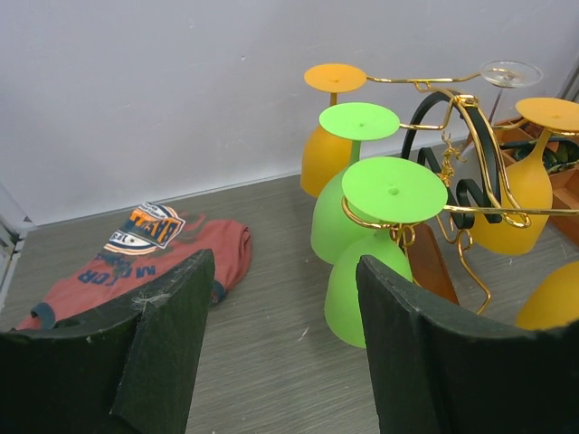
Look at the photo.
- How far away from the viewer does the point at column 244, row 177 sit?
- Roughly 71.8 centimeters from the viewpoint.
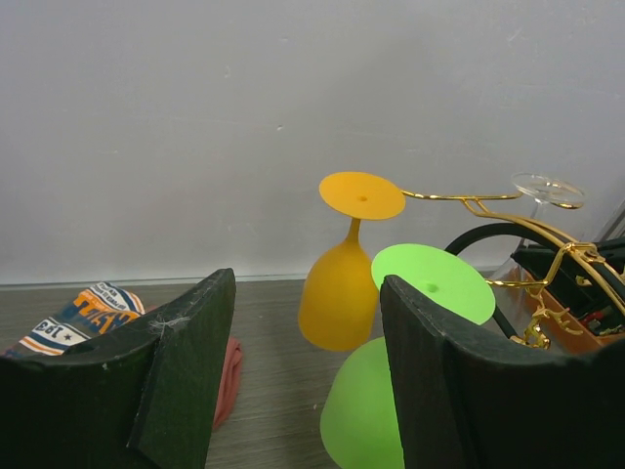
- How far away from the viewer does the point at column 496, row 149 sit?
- Roughly 58.4 centimeters from the viewpoint.
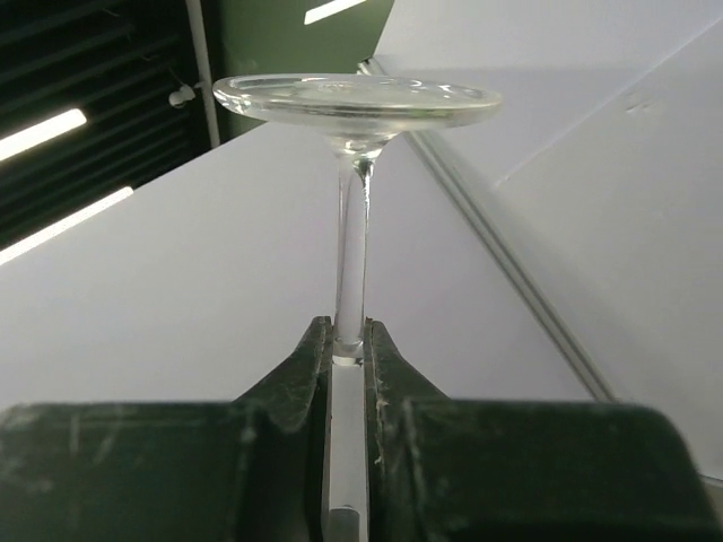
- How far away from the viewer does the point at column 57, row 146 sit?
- Roughly 216.8 centimeters from the viewpoint.
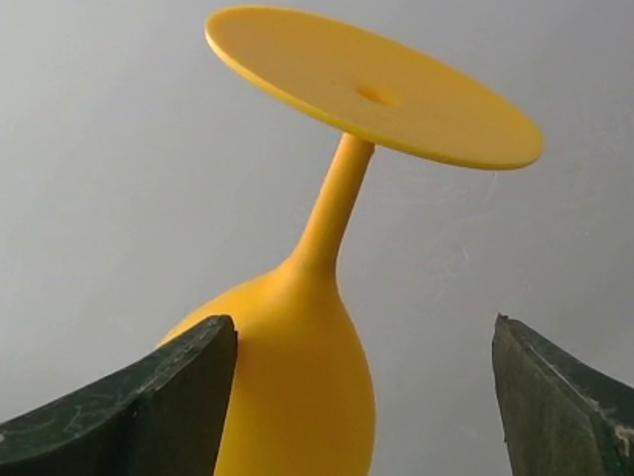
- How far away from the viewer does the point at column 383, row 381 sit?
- Roughly 73.1 centimeters from the viewpoint.
